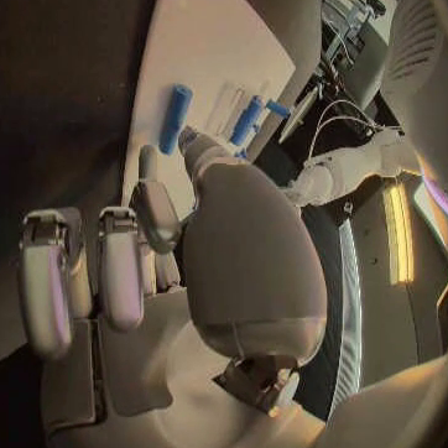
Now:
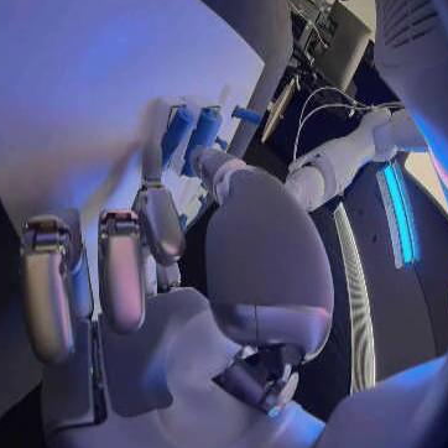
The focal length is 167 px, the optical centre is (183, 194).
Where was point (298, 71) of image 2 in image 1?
[323, 80]
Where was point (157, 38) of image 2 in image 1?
[241, 41]
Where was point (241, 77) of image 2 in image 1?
[277, 77]
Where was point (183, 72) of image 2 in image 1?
[247, 65]
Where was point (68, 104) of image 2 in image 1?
[193, 63]
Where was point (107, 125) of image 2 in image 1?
[204, 85]
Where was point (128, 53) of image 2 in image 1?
[226, 46]
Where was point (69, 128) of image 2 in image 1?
[188, 78]
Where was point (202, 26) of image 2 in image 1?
[263, 38]
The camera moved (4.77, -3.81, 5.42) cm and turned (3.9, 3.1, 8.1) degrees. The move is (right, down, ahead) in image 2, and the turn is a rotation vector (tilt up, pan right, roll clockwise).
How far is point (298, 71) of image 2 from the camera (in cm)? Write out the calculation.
In image 1: (323, 80)
Lens distortion: too large to triangulate
Depth ≈ 64.3 cm
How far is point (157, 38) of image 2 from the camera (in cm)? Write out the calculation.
In image 1: (241, 41)
Lens distortion: too large to triangulate
Depth ≈ 8.5 cm
